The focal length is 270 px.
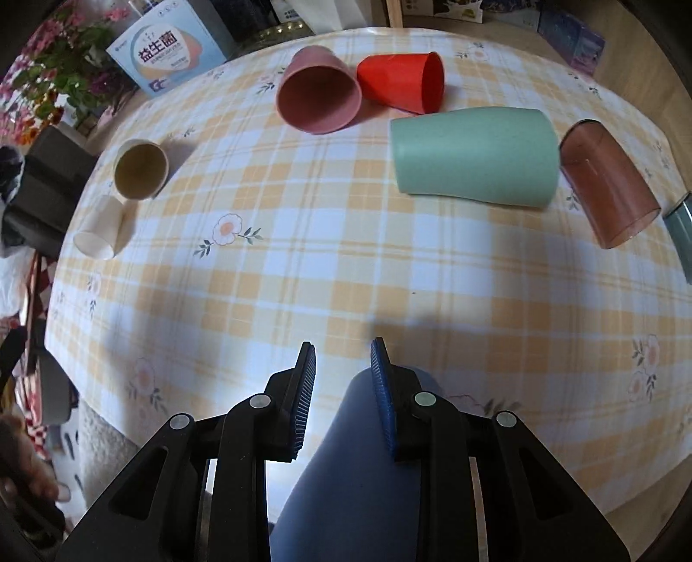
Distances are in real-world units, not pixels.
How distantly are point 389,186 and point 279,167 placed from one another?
10.0 centimetres

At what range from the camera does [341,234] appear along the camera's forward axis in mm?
187

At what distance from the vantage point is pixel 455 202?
6.92 inches

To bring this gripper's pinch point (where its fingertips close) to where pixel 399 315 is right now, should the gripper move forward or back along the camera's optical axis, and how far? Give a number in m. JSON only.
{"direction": "forward", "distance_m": 0.036}

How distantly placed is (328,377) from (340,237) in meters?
0.10

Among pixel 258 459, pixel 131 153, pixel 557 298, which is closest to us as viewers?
pixel 258 459

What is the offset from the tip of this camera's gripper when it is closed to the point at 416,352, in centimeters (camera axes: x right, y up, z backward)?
(4.5, -0.3, -2.8)

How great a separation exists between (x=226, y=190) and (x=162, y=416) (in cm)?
21.8

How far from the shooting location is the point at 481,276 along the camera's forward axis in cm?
16.0

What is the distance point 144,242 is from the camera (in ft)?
0.77

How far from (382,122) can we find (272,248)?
0.15 meters

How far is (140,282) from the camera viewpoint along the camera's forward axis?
8.74 inches

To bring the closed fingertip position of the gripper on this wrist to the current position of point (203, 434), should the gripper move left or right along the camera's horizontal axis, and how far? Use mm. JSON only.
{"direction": "left", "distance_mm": 43}

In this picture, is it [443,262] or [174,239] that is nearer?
[443,262]

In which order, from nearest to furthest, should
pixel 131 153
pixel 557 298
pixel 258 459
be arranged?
pixel 258 459 < pixel 557 298 < pixel 131 153

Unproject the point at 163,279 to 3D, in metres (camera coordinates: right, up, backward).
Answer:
(-0.169, 0.007, -0.214)

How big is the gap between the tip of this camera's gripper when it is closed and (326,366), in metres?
0.04

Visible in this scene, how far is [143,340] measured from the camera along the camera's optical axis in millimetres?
203

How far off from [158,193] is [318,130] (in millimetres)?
203

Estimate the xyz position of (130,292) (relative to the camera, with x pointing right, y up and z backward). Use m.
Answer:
(-0.227, -0.006, -0.222)

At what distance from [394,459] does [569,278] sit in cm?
18.2

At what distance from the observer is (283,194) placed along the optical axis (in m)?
0.21

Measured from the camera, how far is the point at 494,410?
0.14 metres

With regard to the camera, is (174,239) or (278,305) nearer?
(278,305)

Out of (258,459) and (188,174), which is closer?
(258,459)

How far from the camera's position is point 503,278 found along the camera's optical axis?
0.16 metres

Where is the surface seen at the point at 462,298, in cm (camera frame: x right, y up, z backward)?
(7.7, -0.7, -15.9)
